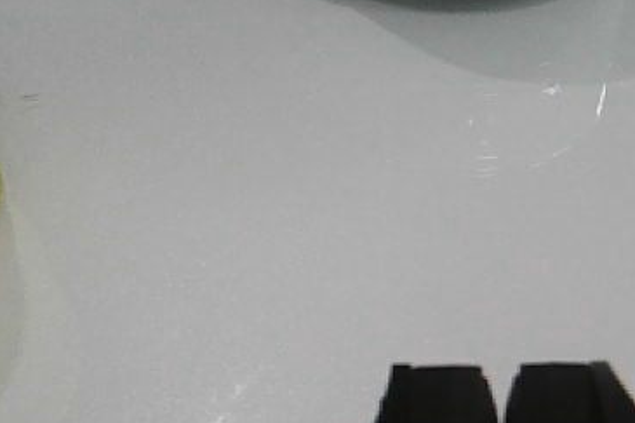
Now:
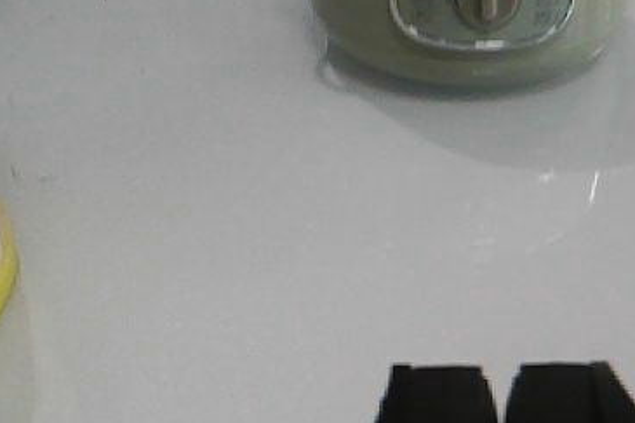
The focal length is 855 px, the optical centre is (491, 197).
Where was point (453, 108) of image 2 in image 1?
[453, 21]
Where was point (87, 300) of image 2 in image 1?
[77, 222]
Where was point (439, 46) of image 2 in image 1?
out of view
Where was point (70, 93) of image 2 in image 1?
[53, 7]
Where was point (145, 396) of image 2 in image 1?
[139, 320]
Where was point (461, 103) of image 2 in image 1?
[462, 15]
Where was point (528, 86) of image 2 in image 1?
out of view
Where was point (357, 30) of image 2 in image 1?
out of view
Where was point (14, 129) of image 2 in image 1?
out of view
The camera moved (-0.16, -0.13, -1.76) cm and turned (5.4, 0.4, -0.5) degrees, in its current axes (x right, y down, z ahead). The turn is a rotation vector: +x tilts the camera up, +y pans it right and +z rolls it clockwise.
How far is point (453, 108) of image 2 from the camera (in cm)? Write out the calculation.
In image 1: (453, 21)
Lens distortion: small
With the camera's turn undone = (453, 21) rotated by (-5.4, -0.4, 0.5) degrees = (449, 103)
Shift in y = 103 - 108 = -5 px, too small to triangulate
Estimated depth ≈ 60.8 cm
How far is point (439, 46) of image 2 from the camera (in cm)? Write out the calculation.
In image 1: out of view, so can't triangulate
Estimated depth ≈ 56.8 cm
